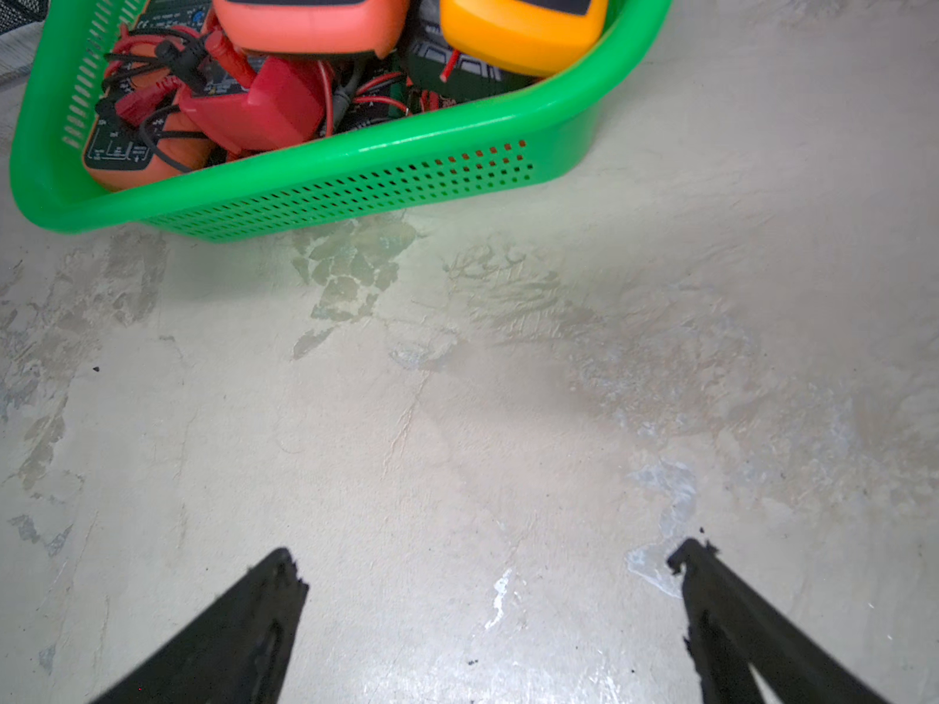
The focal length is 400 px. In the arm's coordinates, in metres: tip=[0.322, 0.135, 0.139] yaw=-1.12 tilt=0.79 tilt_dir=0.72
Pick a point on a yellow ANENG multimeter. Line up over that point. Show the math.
Yellow ANENG multimeter: pixel (532, 37)
Going straight down, the gripper lands at: (551, 521)
Error right in the picture ≈ 0.013 m, after correcting for the viewing angle (in raw pixels, the point is left of the landing spot)
Error up in the picture ≈ 0.171 m
Picture right, in the arm's axes = (cos(yaw), sin(yaw)) = (cos(-1.12), sin(-1.12)) = (0.436, -0.900)
Picture up, in the arm's axes = (-sin(yaw), cos(yaw)) = (0.900, 0.436)
Move = error right * picture right + error up * picture up = 0.013 * (0.436, -0.900) + 0.171 * (0.900, 0.436) = (0.160, 0.063) m
Goal = tip + move = (0.322, 0.135) + (0.160, 0.063) = (0.482, 0.198) m
Length of the move = sqrt(0.160^2 + 0.063^2) = 0.172 m
Lined up before the move (within 0.02 m)? 0.172 >= 0.02, so no
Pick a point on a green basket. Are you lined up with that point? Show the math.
Green basket: pixel (336, 169)
Going straight down, the gripper lands at: (551, 521)
Error right in the picture ≈ -0.077 m
Error up in the picture ≈ 0.143 m
Picture right, in the arm's axes = (cos(yaw), sin(yaw)) = (cos(-1.12), sin(-1.12)) = (0.436, -0.900)
Picture up, in the arm's axes = (-sin(yaw), cos(yaw)) = (0.900, 0.436)
Move = error right * picture right + error up * picture up = -0.077 * (0.436, -0.900) + 0.143 * (0.900, 0.436) = (0.095, 0.132) m
Goal = tip + move = (0.322, 0.135) + (0.095, 0.132) = (0.417, 0.267) m
Length of the move = sqrt(0.095^2 + 0.132^2) = 0.163 m
Lined up (within 0.02 m)? 0.163 >= 0.02, so no
